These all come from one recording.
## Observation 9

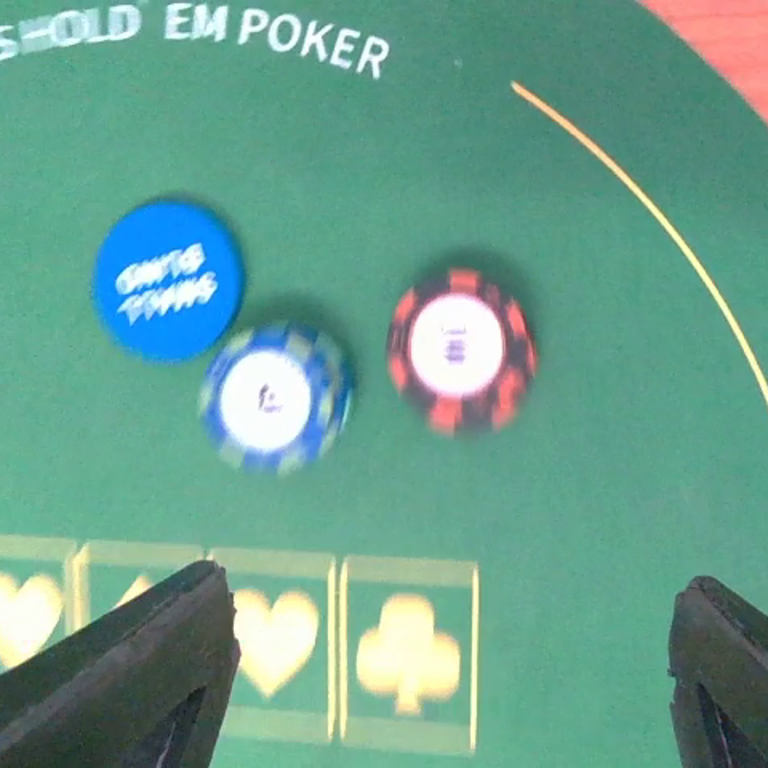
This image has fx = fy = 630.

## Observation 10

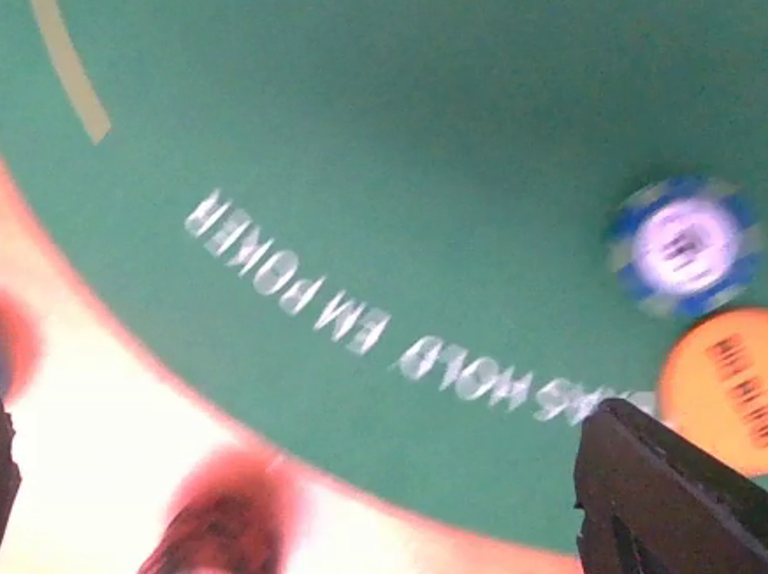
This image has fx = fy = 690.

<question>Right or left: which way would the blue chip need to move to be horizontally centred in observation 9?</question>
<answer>Right</answer>
